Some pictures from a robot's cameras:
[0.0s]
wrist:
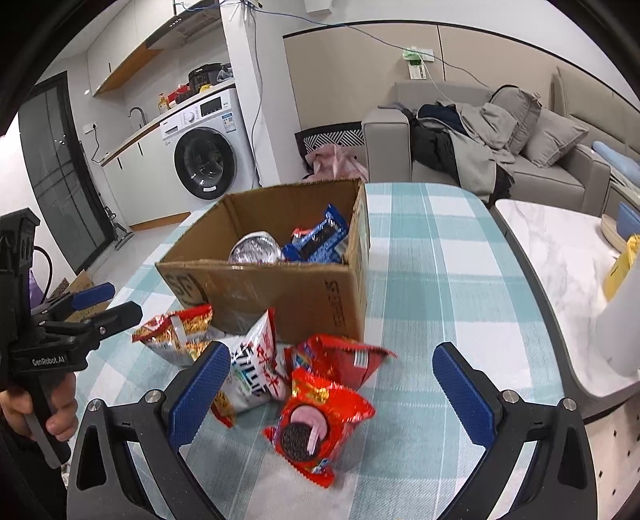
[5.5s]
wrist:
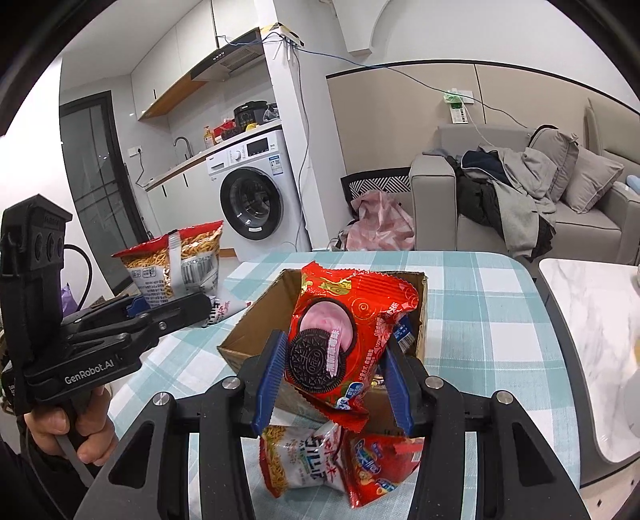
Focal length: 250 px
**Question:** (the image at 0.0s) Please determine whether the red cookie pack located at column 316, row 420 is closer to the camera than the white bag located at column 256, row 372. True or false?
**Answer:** True

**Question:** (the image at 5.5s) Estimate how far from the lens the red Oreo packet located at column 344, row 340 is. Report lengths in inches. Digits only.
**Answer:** 4.1

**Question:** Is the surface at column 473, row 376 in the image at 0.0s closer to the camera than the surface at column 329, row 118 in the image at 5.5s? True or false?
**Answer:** True

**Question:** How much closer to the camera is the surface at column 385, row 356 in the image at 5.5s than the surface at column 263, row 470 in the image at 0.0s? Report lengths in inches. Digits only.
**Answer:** 1.8

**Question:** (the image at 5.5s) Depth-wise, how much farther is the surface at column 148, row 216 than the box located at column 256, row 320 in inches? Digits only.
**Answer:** 72.3

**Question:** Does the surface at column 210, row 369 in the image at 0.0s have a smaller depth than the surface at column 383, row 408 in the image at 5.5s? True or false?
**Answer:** True

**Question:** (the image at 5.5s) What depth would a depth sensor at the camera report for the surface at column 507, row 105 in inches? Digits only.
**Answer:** 40.1

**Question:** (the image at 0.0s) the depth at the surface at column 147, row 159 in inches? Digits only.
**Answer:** 55.4

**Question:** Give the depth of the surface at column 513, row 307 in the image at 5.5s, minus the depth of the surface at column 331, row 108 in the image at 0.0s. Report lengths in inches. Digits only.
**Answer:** -46.3

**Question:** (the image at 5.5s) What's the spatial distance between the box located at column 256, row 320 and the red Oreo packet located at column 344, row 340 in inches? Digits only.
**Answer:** 8.6

